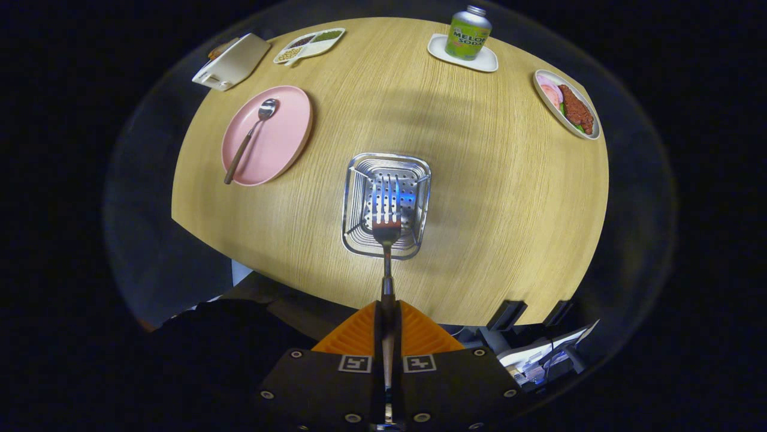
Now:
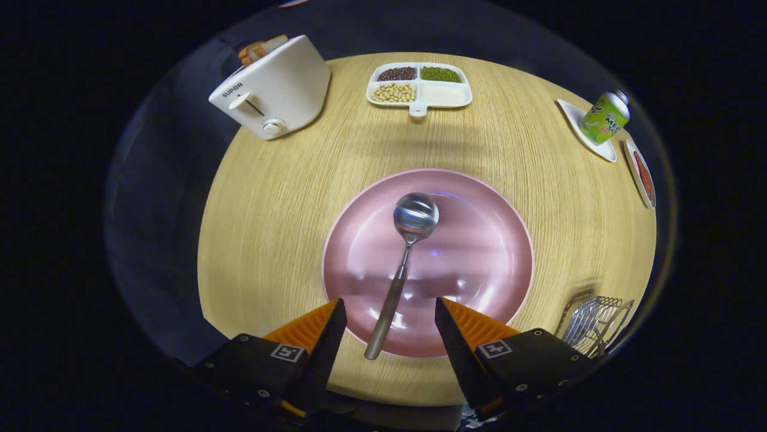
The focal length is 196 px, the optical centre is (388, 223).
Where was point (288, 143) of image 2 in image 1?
[234, 90]
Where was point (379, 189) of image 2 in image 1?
[256, 100]
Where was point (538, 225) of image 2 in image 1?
[341, 108]
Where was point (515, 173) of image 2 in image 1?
[335, 81]
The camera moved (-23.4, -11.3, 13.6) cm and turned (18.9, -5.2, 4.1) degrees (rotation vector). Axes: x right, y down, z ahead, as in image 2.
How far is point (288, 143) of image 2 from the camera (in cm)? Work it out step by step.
Match in image 1: (234, 90)
Lens distortion: too large to triangulate
Depth: about 26.0 cm
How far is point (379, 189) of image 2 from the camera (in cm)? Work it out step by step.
Match in image 1: (256, 100)
Lens distortion: too large to triangulate
Depth: about 18.6 cm
